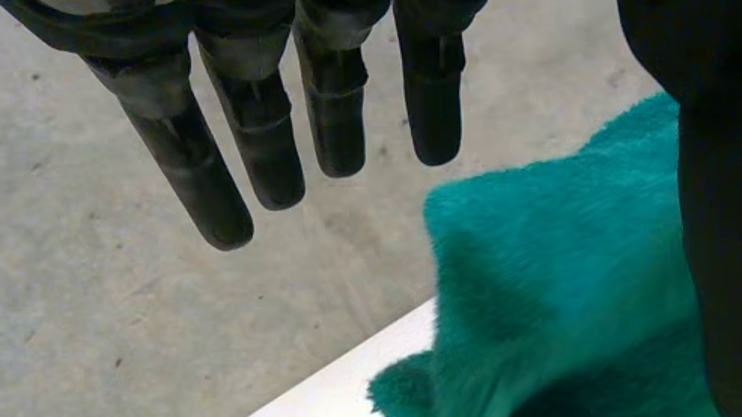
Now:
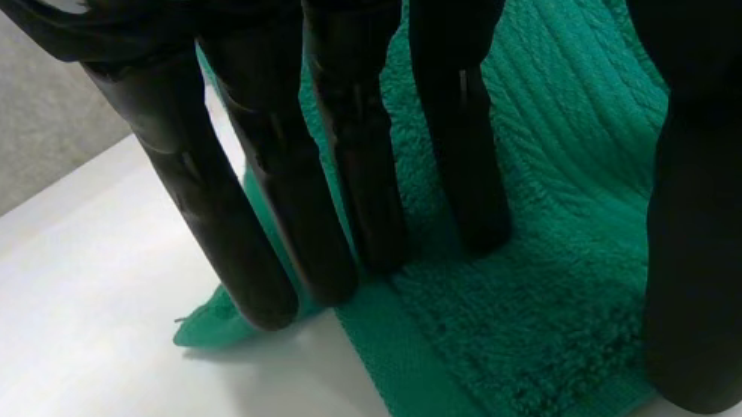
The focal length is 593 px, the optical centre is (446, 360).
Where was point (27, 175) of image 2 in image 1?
out of view
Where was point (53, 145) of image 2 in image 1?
out of view
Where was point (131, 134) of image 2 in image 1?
out of view
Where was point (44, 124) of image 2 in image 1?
out of view
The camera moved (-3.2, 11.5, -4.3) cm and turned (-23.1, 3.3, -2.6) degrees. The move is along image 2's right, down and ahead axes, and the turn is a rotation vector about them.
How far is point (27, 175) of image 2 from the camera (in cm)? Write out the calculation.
Match in image 1: out of view, so can't triangulate
Depth by eye ≈ 51.4 cm
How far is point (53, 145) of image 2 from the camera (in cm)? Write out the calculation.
Match in image 1: out of view, so can't triangulate
Depth by eye ≈ 51.4 cm
